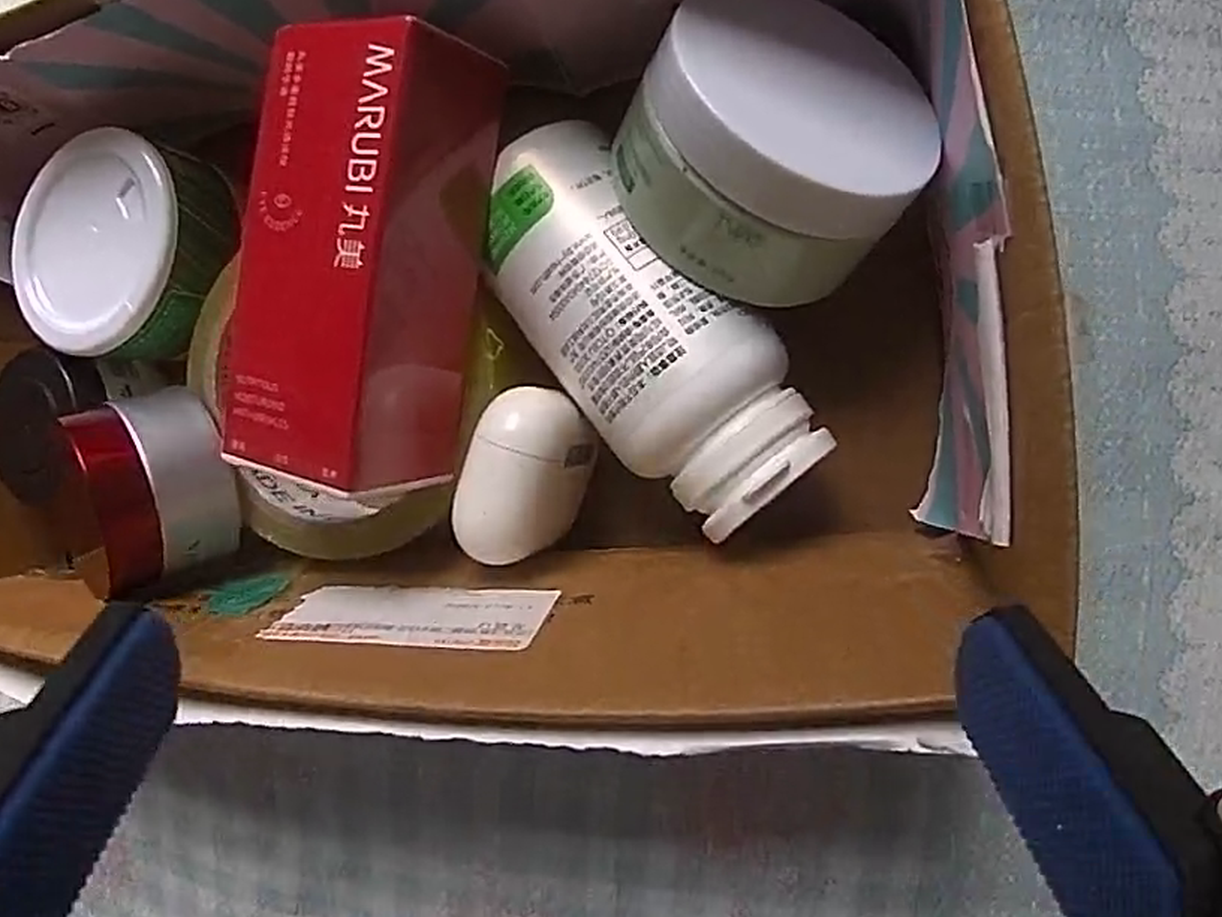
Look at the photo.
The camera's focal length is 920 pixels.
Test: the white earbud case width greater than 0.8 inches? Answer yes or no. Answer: yes
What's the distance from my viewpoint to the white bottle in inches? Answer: about 8.1 inches
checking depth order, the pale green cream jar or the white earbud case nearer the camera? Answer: the pale green cream jar
